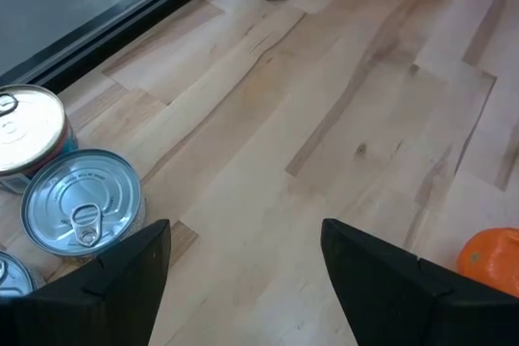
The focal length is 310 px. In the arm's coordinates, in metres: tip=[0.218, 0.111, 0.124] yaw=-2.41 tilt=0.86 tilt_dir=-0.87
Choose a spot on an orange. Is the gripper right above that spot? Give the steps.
Orange: pixel (491, 256)
Going straight down, the gripper lands at: (227, 293)
Error right in the image ≈ 0.180 m
Error up in the image ≈ 0.018 m
Image right, in the arm's axes = (cos(yaw), sin(yaw)) = (cos(-2.41), sin(-2.41)) = (-0.744, -0.668)
Image up, in the arm's axes = (-sin(yaw), cos(yaw)) = (0.668, -0.744)
Move = error right * image right + error up * image up = 0.180 * (-0.744, -0.668) + 0.018 * (0.668, -0.744) = (-0.122, -0.134) m
New position = tip + move = (0.218, 0.111) + (-0.122, -0.134) = (0.096, -0.023) m
Distance to move = sqrt((-0.122)^2 + (-0.134)^2) = 0.181 m
Lined up (within 0.02 m)? 0.181 >= 0.02, so no
